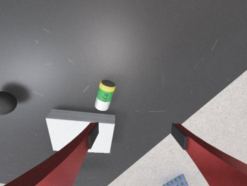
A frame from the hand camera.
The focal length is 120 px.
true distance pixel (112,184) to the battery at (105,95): 2687 millimetres
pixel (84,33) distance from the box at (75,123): 155 millimetres
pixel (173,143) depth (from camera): 1620 millimetres
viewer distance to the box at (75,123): 220 millimetres
